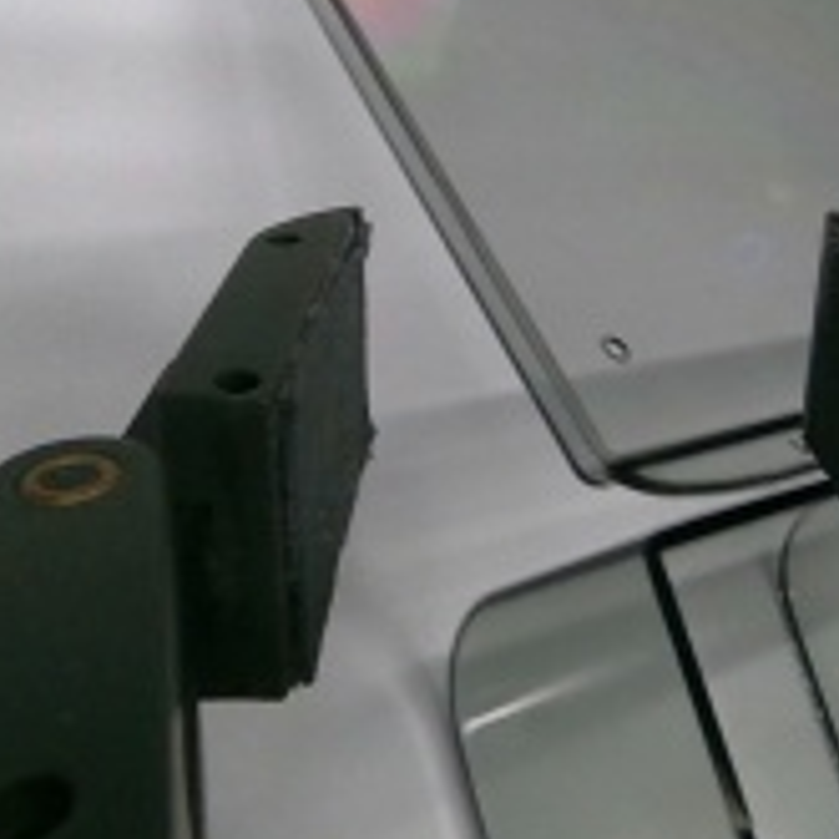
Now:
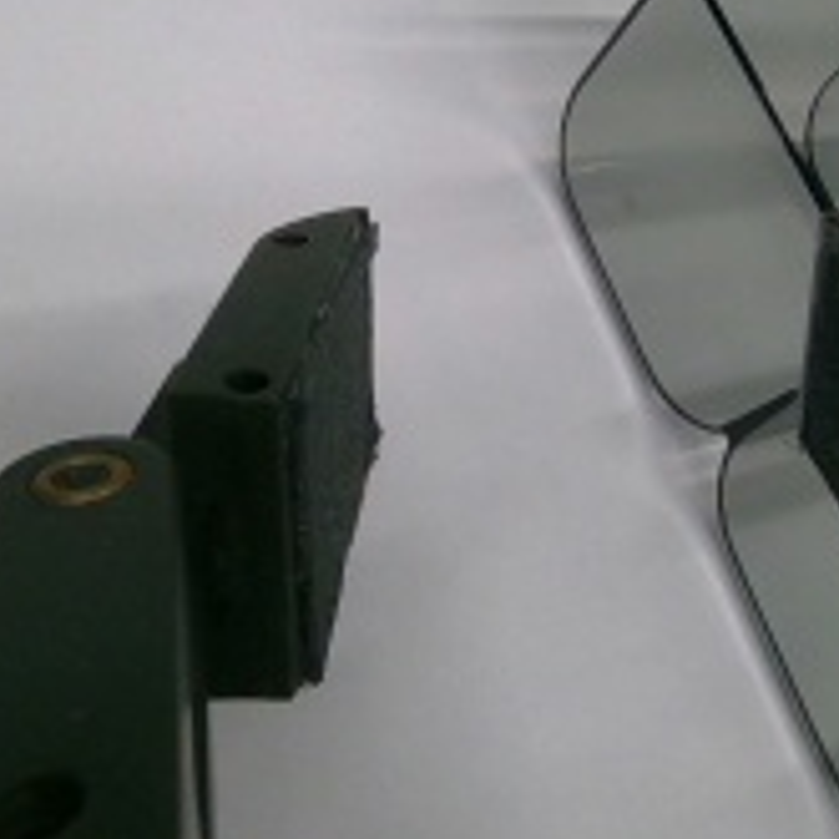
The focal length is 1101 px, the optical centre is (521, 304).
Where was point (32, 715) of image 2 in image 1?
on the gripper
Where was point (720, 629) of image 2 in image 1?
out of view
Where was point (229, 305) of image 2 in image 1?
on the gripper
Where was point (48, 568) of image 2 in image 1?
on the gripper
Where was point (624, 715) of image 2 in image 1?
out of view
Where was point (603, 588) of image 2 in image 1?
out of view
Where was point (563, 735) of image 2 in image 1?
out of view
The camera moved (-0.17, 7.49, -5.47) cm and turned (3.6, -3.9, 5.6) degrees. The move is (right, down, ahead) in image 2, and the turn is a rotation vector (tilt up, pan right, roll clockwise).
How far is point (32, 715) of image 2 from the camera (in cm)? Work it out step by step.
Match in image 1: it moves with the camera, so can't triangulate
Estimated depth ≈ 5.3 cm
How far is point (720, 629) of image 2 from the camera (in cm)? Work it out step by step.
Match in image 1: out of view, so can't triangulate
Estimated depth ≈ 15.6 cm
